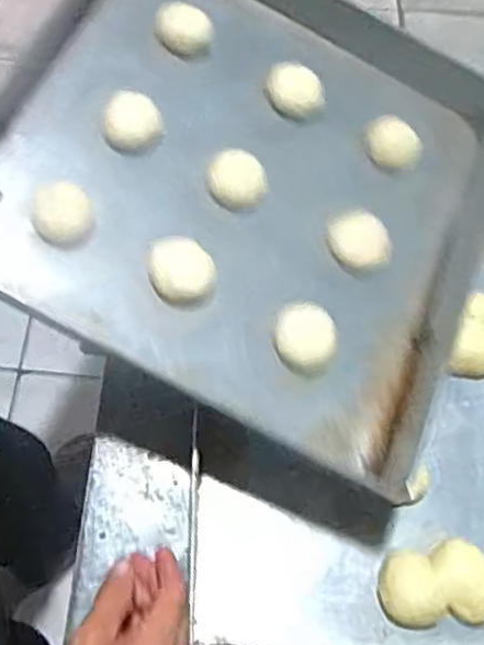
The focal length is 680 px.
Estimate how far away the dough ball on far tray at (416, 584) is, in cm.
59.6
